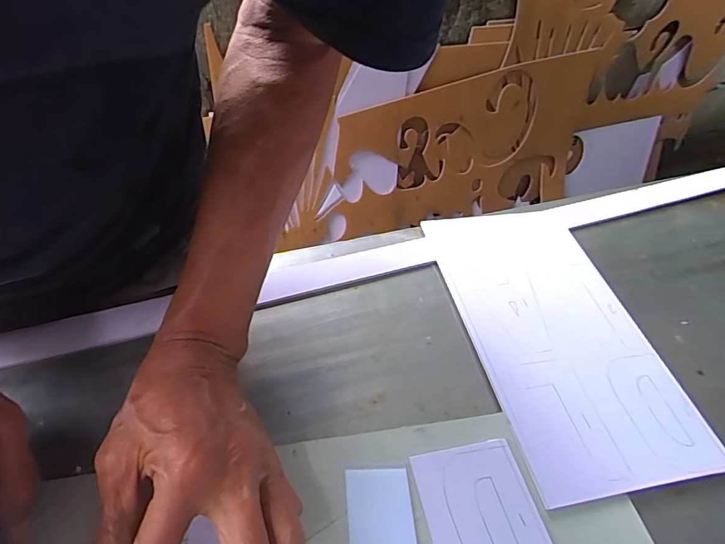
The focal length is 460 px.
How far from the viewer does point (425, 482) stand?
0.933ft

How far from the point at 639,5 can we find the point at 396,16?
3.935 ft

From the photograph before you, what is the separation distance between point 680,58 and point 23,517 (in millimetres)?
1717

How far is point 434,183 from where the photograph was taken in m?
1.286

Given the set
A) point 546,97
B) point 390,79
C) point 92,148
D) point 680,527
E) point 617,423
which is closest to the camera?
point 92,148

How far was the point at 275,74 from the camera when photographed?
0.929ft

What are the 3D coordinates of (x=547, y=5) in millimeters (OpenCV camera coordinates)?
(412, -599, 1067)

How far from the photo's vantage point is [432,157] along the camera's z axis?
121.8cm

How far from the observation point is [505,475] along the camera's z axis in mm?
295

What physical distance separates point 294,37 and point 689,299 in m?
0.425

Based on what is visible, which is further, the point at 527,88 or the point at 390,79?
the point at 527,88

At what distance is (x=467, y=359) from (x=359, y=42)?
23.2cm

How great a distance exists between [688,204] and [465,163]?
0.776 metres

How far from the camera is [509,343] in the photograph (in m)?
0.359

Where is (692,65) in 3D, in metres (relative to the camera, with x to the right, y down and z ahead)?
(0.907, -0.572, 1.347)

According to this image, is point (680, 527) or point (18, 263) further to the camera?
point (680, 527)

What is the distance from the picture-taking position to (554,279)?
40.9 cm

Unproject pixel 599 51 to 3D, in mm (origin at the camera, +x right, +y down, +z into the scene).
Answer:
(581, -545, 1183)

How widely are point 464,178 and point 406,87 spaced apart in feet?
1.125

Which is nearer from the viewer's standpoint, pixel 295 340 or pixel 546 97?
pixel 295 340

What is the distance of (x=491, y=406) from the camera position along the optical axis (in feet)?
1.078

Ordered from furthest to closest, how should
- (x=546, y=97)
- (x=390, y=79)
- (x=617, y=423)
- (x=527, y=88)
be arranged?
(x=546, y=97)
(x=527, y=88)
(x=390, y=79)
(x=617, y=423)

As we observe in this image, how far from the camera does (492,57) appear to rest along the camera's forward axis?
1.102 meters
